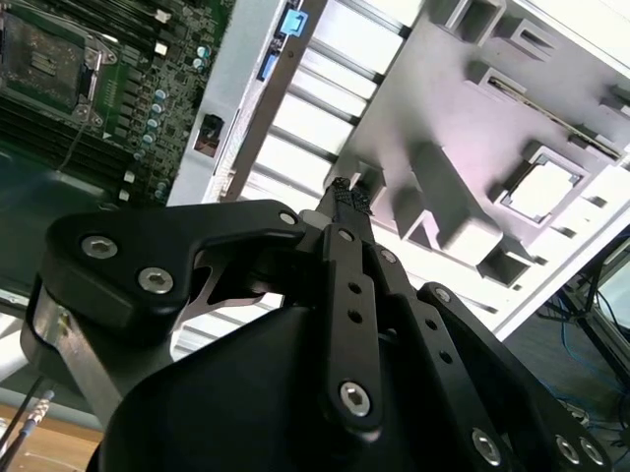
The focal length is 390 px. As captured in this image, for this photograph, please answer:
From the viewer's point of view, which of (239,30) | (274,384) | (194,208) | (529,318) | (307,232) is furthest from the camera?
(529,318)

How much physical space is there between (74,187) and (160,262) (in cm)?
33.8

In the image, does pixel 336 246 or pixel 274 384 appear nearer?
pixel 274 384

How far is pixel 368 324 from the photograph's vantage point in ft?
0.273

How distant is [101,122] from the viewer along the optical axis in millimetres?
328

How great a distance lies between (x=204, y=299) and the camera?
9.9 cm

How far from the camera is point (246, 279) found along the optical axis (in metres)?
0.108

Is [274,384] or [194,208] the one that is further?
[194,208]

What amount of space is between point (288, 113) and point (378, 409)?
1.018 feet

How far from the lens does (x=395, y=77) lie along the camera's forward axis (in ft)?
1.045

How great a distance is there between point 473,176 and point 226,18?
24.9cm

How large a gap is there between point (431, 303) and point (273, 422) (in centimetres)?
6.9

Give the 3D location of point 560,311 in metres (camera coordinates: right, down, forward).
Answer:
(0.718, 0.224, 1.123)

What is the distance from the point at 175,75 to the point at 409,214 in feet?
0.756

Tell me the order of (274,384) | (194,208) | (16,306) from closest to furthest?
(274,384) < (194,208) < (16,306)

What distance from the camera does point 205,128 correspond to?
0.178m

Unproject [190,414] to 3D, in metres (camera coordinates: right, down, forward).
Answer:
(-0.018, 0.026, 0.056)

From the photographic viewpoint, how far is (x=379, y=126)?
34.1 centimetres

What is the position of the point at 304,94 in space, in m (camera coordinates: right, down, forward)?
(-0.007, -0.119, 0.333)

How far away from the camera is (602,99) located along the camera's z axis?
0.319 m

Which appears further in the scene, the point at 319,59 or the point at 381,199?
the point at 381,199

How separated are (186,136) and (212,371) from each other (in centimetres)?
30.3

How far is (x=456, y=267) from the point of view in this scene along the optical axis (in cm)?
42.5
